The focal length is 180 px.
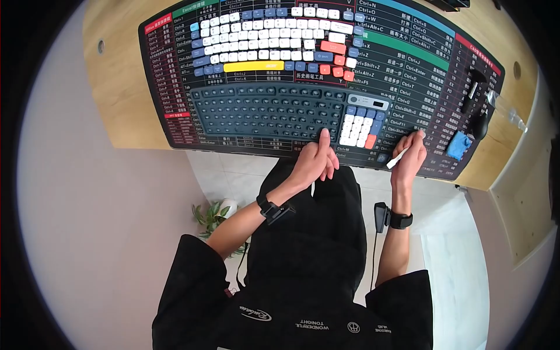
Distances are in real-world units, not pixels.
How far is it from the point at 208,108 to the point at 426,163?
1.797 feet

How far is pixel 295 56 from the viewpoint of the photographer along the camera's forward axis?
248 millimetres

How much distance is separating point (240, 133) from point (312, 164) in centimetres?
18.0

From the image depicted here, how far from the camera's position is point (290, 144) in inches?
15.88

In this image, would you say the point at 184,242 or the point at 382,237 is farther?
the point at 382,237

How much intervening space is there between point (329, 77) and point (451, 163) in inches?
16.13

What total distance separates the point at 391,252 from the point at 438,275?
2.143 metres

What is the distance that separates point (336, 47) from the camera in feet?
0.739

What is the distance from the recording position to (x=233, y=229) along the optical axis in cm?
35.1

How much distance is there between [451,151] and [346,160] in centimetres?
28.9

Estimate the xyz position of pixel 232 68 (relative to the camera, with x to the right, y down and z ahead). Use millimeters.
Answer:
(-108, -207, 271)

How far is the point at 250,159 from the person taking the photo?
158.2cm

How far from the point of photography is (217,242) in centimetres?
34.1

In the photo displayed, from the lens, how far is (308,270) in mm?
384

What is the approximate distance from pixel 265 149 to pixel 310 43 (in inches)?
10.51

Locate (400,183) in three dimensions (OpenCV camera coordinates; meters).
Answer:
(0.228, 0.008, 0.320)

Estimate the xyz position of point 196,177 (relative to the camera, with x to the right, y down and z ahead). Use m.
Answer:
(-1.080, -0.033, 1.859)

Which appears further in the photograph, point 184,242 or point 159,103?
point 159,103

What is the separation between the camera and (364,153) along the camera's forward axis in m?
0.386

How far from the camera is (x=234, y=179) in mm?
1839
